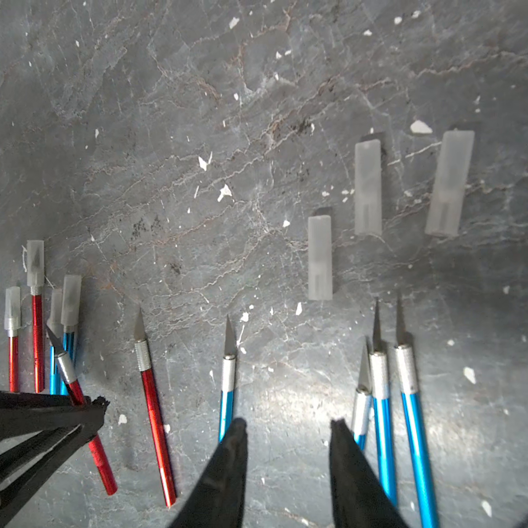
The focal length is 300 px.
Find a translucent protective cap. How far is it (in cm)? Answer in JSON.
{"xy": [74, 279], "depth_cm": 25.0}
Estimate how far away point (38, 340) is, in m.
0.28
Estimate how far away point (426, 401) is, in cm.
14.1
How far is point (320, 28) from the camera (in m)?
0.15
